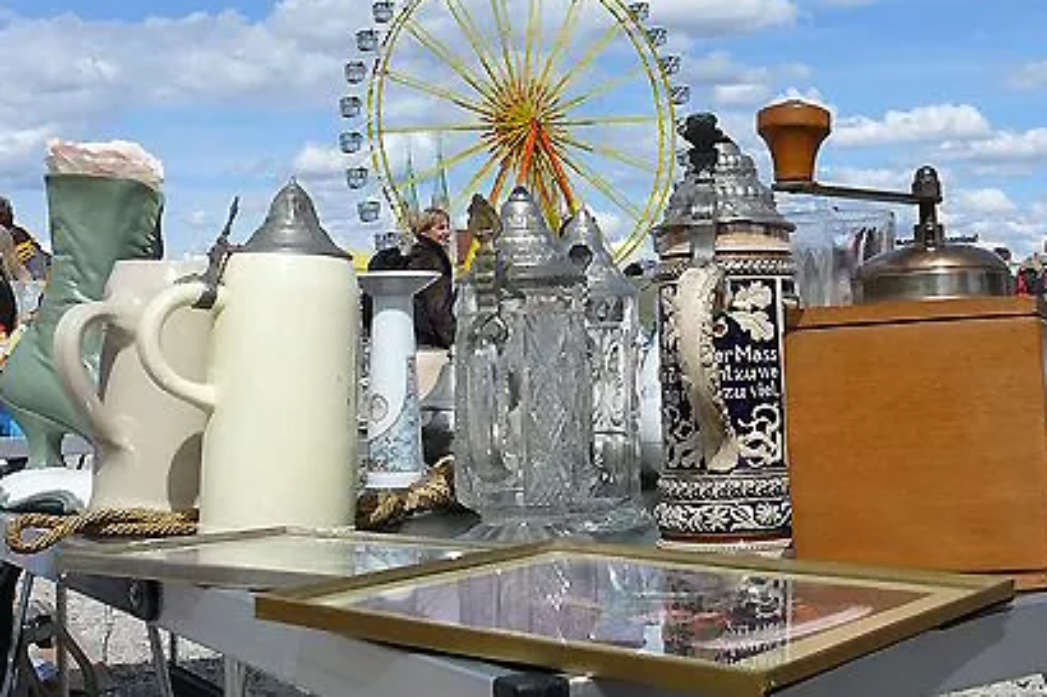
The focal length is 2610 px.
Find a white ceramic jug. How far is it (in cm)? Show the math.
Location: (274, 376)
Edges: (274, 524), (287, 185)
Apparent size = sqrt((287 - 274)^2 + (524 - 185)^2) = 339 px
Real size ≈ 18.9 cm
Depth = focal length * real size / apparent size = 2610 * 18.9 / 339 = 145.5 cm
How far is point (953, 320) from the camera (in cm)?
119.2
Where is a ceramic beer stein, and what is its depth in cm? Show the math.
Location: (721, 353)
Edges: (706, 113), (726, 547)
Apparent size = sqrt((726 - 706)^2 + (547 - 113)^2) = 434 px
Real size ≈ 22.5 cm
Depth = focal length * real size / apparent size = 2610 * 22.5 / 434 = 135.3 cm
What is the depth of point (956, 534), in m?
1.186
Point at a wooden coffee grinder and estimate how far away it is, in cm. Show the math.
Location: (928, 402)
Edges: (790, 100), (1020, 585)
Apparent size = sqrt((1020 - 790)^2 + (585 - 100)^2) = 537 px
Real size ≈ 24.6 cm
Depth = focal length * real size / apparent size = 2610 * 24.6 / 537 = 119.6 cm
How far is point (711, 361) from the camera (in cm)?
133.0
